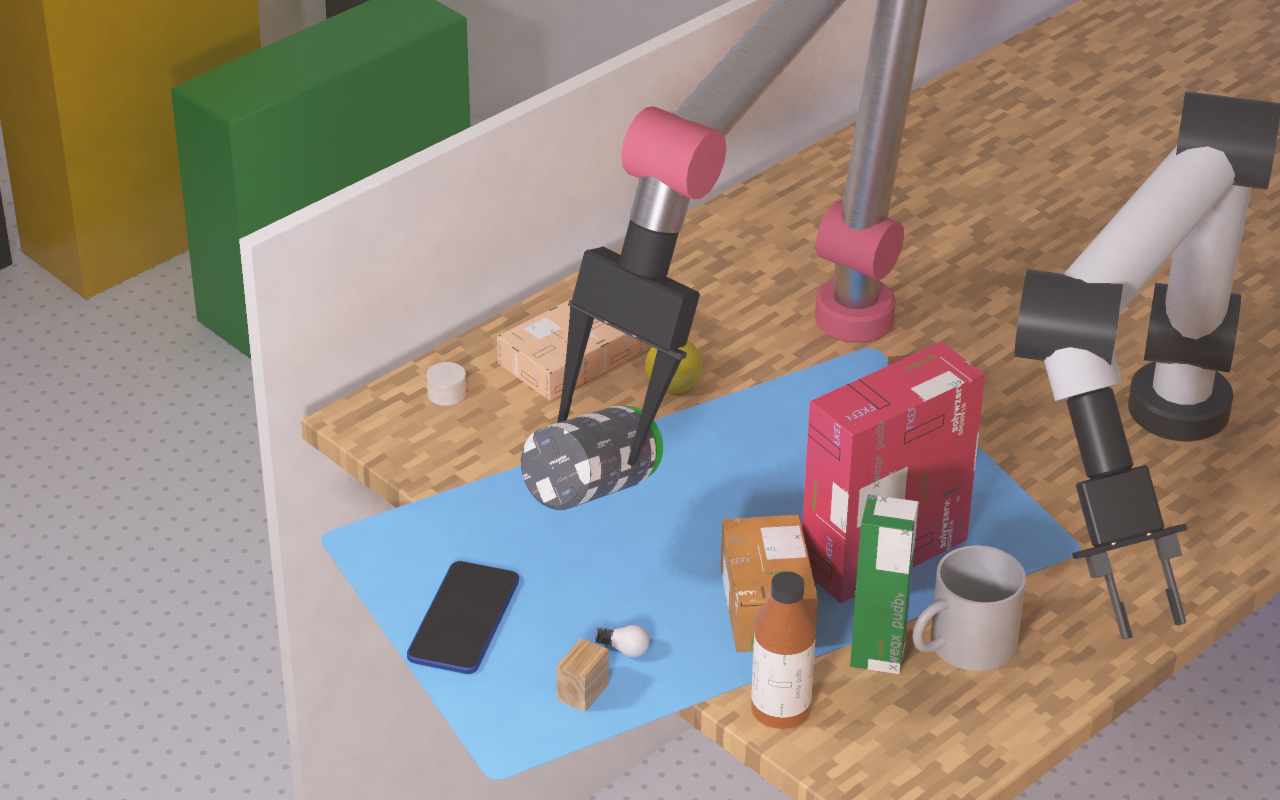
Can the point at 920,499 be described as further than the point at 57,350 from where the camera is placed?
No

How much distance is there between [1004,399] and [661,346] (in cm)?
54.2

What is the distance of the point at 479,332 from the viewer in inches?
119.47

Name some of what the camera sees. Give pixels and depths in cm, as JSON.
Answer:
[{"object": "bulb", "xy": [624, 639], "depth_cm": 260.6}, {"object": "jar", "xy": [588, 457], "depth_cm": 257.1}]

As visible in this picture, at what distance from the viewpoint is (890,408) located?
2.586 meters

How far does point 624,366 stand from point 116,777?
1.214m

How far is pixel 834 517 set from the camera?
8.645ft

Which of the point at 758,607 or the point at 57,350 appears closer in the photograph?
the point at 758,607

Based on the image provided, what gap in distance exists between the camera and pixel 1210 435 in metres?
2.891

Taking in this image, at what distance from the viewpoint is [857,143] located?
2922 millimetres

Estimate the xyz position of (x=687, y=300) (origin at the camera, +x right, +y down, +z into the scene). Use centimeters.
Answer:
(4.4, -9.3, 254.4)

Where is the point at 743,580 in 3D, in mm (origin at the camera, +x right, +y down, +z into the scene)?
(99, 173, 2615)

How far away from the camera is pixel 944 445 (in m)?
2.651

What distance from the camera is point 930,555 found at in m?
2.736

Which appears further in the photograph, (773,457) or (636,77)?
(636,77)

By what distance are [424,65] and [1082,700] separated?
7.356ft

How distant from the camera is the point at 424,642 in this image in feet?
8.613

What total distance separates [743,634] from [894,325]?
1.855 feet
